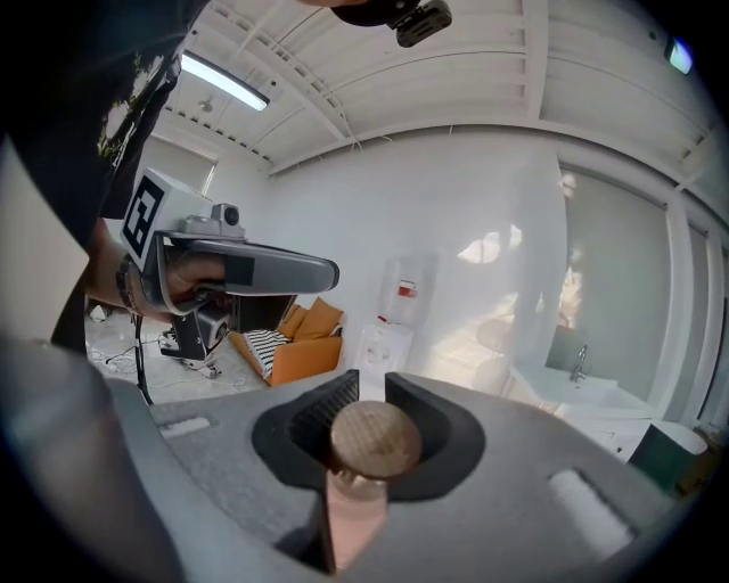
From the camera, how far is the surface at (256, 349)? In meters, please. 1.288 m
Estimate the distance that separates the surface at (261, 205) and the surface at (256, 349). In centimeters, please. 289.5 cm
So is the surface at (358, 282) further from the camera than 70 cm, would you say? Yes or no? Yes
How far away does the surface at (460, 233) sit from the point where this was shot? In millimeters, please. 1216 mm
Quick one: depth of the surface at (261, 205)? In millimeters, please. 2867 mm
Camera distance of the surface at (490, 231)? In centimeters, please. 110.3 cm
